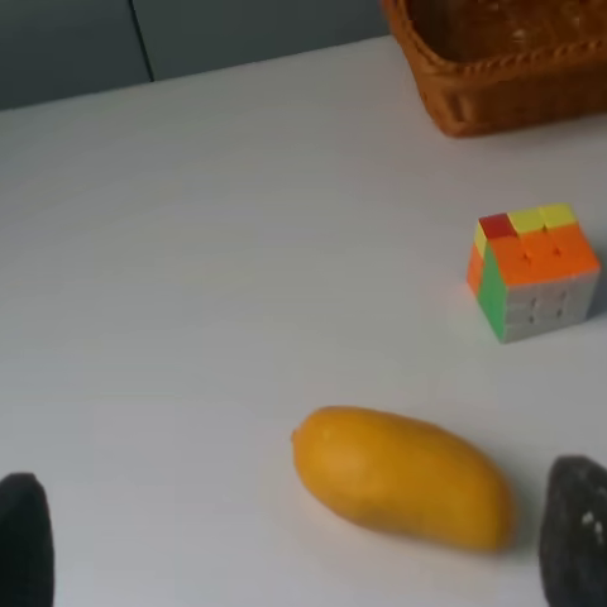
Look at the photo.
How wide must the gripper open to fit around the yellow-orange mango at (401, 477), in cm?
6 cm
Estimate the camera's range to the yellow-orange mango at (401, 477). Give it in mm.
377 mm
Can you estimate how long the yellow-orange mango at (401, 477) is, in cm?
11 cm
